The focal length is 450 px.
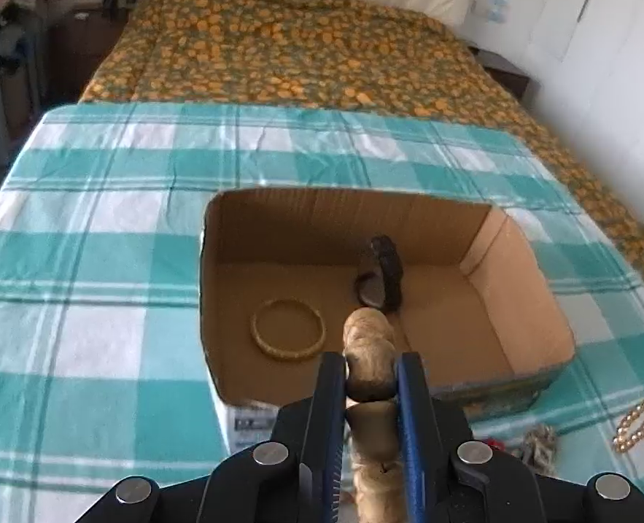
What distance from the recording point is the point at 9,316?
342 millimetres

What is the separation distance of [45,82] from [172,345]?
225.5 cm

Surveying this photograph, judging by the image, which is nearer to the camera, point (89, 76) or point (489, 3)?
point (89, 76)

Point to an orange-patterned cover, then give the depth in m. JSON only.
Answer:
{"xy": [299, 46], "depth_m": 1.778}

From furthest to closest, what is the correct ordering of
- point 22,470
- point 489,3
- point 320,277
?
point 489,3, point 320,277, point 22,470

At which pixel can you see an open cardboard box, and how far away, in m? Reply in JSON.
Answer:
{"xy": [525, 279], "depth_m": 0.403}

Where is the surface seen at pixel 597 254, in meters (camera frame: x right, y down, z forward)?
(0.410, -0.008, 0.584)

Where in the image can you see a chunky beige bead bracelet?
(372,345)

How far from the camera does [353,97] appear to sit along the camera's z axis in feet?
4.934

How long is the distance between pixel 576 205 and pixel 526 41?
98.27 inches

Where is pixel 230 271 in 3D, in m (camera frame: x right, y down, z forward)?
(-0.089, 0.010, 0.431)

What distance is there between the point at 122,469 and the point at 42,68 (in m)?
2.295

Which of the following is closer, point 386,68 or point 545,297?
point 545,297

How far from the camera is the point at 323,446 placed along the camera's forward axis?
0.082 meters

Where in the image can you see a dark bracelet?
[383,272]

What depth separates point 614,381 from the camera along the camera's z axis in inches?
16.31

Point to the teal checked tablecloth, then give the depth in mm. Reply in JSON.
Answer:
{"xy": [80, 279], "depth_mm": 393}

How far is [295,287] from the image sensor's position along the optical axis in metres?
0.435

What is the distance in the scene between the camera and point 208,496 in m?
0.067

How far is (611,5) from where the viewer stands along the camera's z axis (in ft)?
6.032

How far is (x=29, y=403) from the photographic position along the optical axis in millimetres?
294

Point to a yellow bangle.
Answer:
(288, 328)

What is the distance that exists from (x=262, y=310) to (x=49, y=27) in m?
2.253
